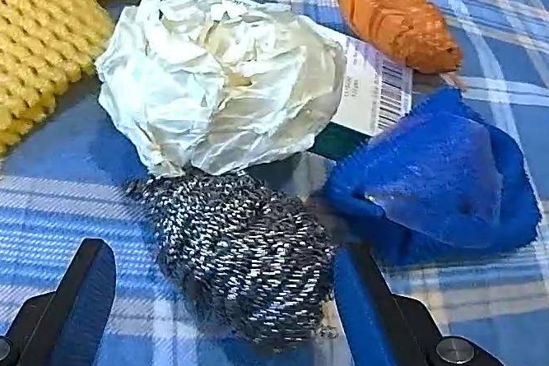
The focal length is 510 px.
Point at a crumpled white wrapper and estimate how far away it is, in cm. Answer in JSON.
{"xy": [220, 81], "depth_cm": 12.2}
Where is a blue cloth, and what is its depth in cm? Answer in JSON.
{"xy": [439, 187], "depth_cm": 14.7}
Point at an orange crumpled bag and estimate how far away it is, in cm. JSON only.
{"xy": [397, 23], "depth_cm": 17.9}
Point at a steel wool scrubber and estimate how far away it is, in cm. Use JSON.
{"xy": [249, 257], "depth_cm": 12.2}
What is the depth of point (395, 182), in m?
0.144
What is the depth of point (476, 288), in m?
0.165
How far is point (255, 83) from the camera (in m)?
0.128
